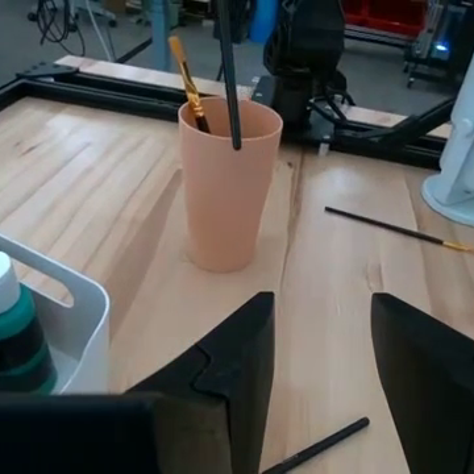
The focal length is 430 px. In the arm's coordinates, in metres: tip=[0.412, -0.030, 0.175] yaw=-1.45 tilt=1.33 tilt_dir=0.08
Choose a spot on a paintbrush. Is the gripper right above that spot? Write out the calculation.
Paintbrush: pixel (199, 117)
Going straight down, the gripper lands: below the picture
Gap right in the picture: about -0.069 m
Gap up in the picture: about 0.226 m
Picture right, in the arm's axes = (cos(yaw), sin(yaw)) = (cos(-1.45), sin(-1.45)) = (0.121, -0.993)
Picture up, in the arm's axes = (-sin(yaw), cos(yaw)) = (0.993, 0.121)
Move = gap right * picture right + gap up * picture up = -0.069 * (0.121, -0.993) + 0.226 * (0.993, 0.121) = (0.216, 0.096) m
Target = tip + move = (0.412, -0.030) + (0.216, 0.096) = (0.628, 0.066) m
Length of the move = sqrt(0.216^2 + 0.096^2) = 0.236 m
Lined up (within 0.02 m)? 0.236 >= 0.02, so no
